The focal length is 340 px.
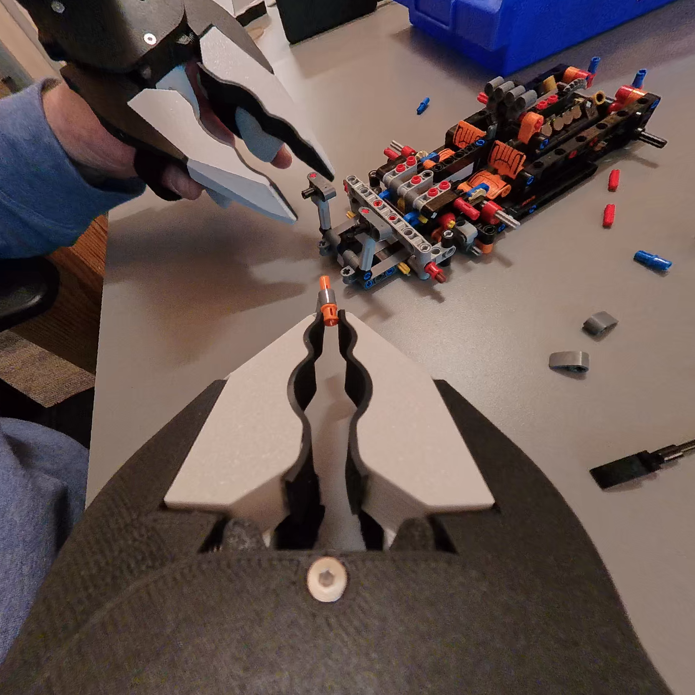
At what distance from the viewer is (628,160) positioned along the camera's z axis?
227mm

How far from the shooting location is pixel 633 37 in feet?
0.96

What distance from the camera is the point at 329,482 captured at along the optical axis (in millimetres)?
163

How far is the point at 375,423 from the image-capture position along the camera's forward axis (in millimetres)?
81

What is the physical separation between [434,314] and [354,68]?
1.146ft

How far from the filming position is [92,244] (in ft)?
1.63

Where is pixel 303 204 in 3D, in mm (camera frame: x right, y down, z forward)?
(-37, -118, 276)

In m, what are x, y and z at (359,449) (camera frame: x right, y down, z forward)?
(0.002, 0.023, 0.075)

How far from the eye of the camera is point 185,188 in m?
0.21

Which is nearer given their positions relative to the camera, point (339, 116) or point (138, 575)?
point (138, 575)

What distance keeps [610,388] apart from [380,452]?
14.2 centimetres

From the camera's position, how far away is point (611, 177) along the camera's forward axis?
21.7 centimetres

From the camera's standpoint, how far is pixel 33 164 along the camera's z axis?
222 mm

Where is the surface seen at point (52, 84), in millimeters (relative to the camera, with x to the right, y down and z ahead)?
(-199, -177, 217)

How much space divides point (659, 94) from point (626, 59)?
2.20 inches

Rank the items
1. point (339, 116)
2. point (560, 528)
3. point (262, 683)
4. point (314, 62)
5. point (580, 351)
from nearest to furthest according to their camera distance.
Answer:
point (262, 683) → point (560, 528) → point (580, 351) → point (339, 116) → point (314, 62)

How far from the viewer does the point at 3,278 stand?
28.5 centimetres

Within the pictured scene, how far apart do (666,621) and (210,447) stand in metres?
0.16

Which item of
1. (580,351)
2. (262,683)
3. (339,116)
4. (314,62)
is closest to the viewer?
(262,683)

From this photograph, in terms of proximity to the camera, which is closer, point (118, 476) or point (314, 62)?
point (118, 476)

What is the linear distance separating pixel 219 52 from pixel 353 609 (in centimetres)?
25.8

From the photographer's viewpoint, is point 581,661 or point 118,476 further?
point 118,476

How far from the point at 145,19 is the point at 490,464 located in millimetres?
261
